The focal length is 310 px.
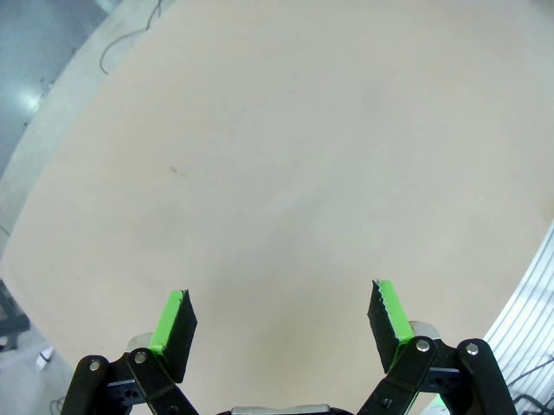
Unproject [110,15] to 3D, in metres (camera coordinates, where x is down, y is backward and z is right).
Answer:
(-1.088, -1.322, -0.923)

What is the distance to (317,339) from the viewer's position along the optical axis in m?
0.333

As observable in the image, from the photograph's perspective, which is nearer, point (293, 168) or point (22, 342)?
point (293, 168)

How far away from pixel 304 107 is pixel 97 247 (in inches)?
12.06

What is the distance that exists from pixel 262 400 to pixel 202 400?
3.02 inches

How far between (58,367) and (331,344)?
167.6 cm

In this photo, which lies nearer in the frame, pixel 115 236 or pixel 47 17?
pixel 115 236

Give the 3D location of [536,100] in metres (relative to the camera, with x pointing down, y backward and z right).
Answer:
(-0.166, -0.329, 0.386)

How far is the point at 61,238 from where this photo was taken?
35.4cm

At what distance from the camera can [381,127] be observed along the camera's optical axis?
340 mm

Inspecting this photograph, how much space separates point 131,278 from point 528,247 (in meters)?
0.517

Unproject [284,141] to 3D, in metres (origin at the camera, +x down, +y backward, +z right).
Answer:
(-0.079, -0.345, 0.008)

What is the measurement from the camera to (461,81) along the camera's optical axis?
0.336 m

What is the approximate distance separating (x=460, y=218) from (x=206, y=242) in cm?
29.9

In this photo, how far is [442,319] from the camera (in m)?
0.326

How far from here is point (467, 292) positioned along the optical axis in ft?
1.069

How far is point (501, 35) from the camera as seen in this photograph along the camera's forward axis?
33.5cm

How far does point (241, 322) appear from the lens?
33.8 cm

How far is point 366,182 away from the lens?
0.338m

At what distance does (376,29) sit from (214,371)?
18.61 inches

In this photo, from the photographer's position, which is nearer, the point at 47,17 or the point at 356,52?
the point at 356,52
